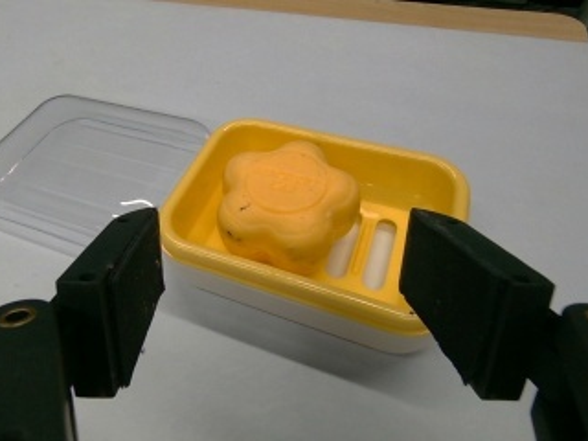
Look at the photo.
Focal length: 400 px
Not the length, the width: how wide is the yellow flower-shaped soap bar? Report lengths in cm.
6.0 cm
